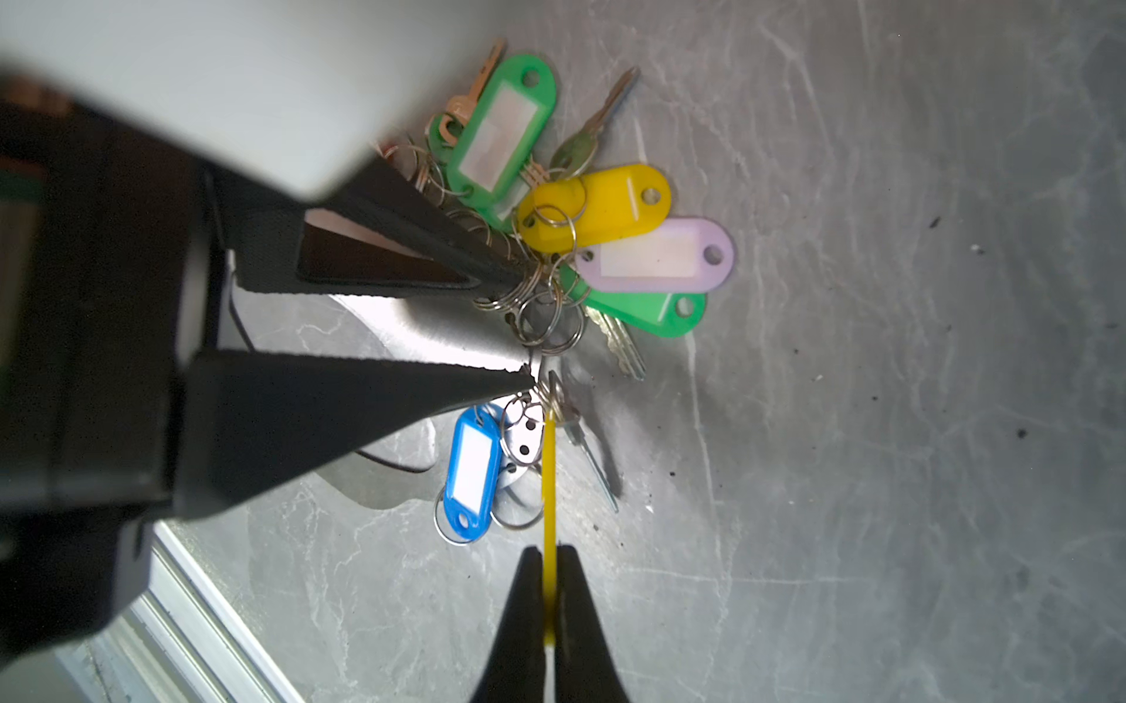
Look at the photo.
How must the blue tag at x=475, y=452 translate in the camera frame (left/right, up/down, forward/back) to arrive where the yellow-tagged key at x=627, y=196 is?
A) right 0.053 metres, then down 0.083 metres, then back 0.025 metres B) left 0.053 metres, then up 0.083 metres, then back 0.025 metres C) right 0.053 metres, then up 0.083 metres, then back 0.025 metres D) left 0.053 metres, then down 0.083 metres, then back 0.025 metres
-> C
Would the yellow-tagged key at x=627, y=196 be too wide for fingers opened to 0.01 metres?
A) No B) Yes
-> B
Based on the photo, is the green tag at x=514, y=108 too wide to grip with fingers that open to 0.009 metres?
A) Yes B) No
-> A
Quick one: in the image, is the silver key at x=619, y=343 down or up from the blue tag at x=475, y=452?
A) down B) up
-> B
Going from the green tag at x=514, y=108 to the silver key at x=619, y=343, what are the camera-frame left/right, up/down and forward/back distances?
A) right 0.036 metres, then up 0.073 metres, then forward 0.006 metres B) left 0.036 metres, then down 0.073 metres, then forward 0.006 metres C) right 0.036 metres, then down 0.073 metres, then forward 0.006 metres D) left 0.036 metres, then up 0.073 metres, then forward 0.006 metres
-> C
